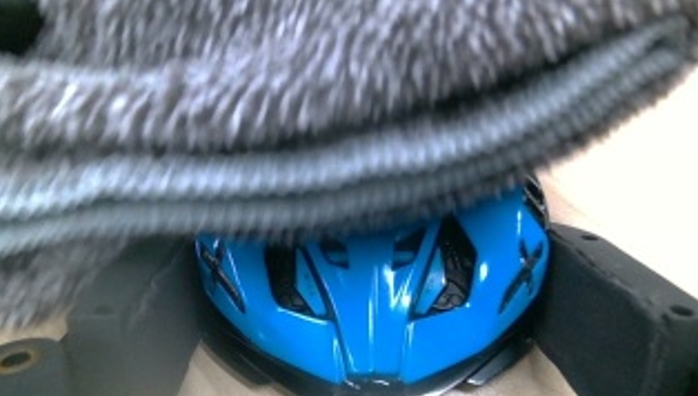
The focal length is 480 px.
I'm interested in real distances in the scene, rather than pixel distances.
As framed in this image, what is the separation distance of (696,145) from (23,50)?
0.154 metres

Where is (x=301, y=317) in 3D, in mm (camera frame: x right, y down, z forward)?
(-9, 21, 85)

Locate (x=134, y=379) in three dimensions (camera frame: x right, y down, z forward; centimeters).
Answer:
(-3.2, 2.7, 6.9)

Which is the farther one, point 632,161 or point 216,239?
point 632,161

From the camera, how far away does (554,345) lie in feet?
0.301

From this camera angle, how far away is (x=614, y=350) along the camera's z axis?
0.077 meters

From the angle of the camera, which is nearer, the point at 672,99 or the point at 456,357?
the point at 456,357

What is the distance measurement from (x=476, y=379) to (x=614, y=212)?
58 mm

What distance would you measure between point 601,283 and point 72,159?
0.080 m

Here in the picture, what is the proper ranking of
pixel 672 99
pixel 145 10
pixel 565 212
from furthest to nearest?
pixel 672 99 > pixel 565 212 > pixel 145 10

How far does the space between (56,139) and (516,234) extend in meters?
0.075

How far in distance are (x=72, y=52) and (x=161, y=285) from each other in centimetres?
3.7

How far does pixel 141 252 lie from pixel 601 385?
81 mm

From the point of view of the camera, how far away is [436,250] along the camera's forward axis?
0.091 m

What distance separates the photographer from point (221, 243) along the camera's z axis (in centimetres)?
8.7

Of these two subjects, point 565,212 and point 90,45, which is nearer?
point 90,45

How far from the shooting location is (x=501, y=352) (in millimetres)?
94

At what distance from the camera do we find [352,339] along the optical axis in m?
0.083

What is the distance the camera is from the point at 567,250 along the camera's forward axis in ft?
0.289

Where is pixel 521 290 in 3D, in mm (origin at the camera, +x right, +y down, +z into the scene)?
(31, 17, 88)

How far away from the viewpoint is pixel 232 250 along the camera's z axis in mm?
86

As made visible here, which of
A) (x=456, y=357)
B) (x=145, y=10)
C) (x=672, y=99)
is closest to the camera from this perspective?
(x=145, y=10)

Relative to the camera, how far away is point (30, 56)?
0.065 m
